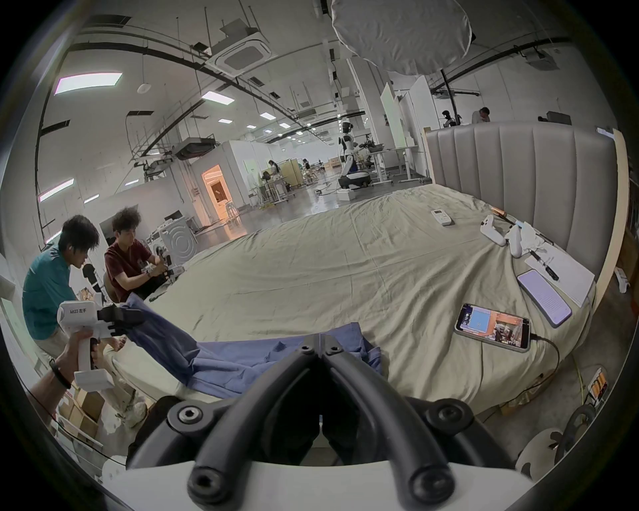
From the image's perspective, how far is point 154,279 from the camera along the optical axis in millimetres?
1001

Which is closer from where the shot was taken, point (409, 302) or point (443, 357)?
point (443, 357)

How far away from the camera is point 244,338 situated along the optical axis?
406mm

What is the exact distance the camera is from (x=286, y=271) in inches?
25.01

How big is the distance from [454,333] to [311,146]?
7765 mm

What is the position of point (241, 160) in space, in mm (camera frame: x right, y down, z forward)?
(-3107, -3788, 6472)

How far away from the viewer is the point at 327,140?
647.0 cm

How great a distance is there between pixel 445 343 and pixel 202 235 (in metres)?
6.972

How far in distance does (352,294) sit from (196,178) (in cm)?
876.4

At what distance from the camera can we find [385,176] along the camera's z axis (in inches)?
164.69

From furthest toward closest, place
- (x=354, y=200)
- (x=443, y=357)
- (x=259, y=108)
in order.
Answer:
(x=259, y=108), (x=354, y=200), (x=443, y=357)

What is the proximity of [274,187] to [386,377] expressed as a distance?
20.995 feet

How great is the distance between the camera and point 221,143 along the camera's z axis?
6248 millimetres

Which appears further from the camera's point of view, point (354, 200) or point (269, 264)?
point (354, 200)

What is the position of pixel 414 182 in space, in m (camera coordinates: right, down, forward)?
(1.868, -1.443, 3.267)

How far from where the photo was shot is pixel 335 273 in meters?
0.538

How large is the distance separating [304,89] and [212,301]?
8.713 meters

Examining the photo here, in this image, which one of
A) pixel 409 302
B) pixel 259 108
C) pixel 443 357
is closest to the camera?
pixel 443 357

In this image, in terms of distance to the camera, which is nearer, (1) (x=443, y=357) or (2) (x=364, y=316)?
(1) (x=443, y=357)

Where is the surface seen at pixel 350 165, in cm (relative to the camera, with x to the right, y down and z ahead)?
(67.2, -199.0, 383.5)

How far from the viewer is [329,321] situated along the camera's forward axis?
15.21 inches

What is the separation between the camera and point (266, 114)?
599.5 cm

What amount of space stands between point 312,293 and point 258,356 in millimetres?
212
